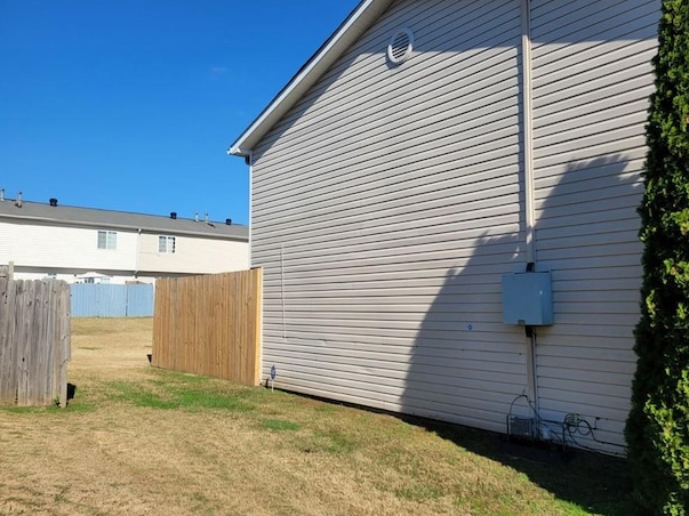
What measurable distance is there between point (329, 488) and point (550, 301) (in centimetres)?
295

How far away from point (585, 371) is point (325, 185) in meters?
5.00

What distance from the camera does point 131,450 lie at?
544 centimetres

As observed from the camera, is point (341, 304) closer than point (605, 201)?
No

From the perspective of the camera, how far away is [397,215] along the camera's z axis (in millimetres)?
7471

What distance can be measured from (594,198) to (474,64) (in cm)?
238

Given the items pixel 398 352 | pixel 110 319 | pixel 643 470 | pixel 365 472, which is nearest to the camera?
pixel 643 470

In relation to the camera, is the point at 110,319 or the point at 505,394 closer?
the point at 505,394

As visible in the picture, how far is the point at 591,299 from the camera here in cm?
533

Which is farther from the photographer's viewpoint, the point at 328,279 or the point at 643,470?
the point at 328,279

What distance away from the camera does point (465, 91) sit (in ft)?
22.0

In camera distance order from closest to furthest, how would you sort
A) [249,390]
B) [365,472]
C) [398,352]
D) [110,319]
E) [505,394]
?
1. [365,472]
2. [505,394]
3. [398,352]
4. [249,390]
5. [110,319]

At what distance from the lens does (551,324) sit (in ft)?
18.4

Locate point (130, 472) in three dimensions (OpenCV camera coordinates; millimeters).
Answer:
(-1889, 1895, 4747)

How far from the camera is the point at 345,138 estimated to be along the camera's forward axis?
333 inches

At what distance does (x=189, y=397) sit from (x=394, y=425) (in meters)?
3.52

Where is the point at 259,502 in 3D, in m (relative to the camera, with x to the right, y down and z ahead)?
(-0.65, 1.89, 4.13)

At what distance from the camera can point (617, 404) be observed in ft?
16.6

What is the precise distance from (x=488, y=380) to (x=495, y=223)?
184 cm

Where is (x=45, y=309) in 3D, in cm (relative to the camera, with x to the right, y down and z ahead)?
(-408, 71, 732)

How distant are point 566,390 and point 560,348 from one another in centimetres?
43

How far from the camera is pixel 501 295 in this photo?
6.10 m

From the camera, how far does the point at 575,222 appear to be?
5.48 m
